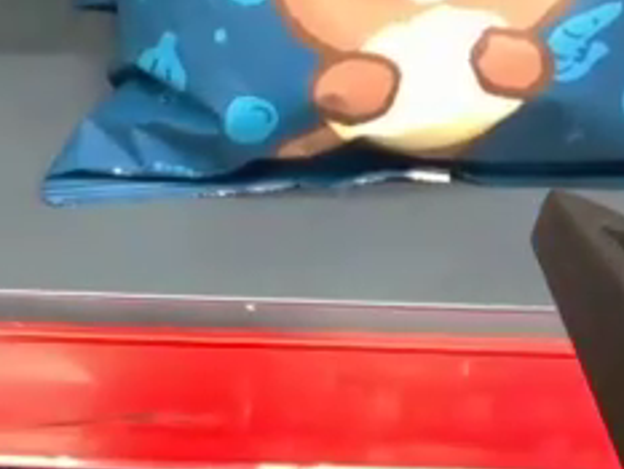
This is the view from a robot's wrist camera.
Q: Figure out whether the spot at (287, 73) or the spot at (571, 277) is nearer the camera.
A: The spot at (571, 277).
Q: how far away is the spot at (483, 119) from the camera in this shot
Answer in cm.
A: 21.2 centimeters.
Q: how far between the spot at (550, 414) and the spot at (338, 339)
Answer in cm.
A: 5.4 centimeters.
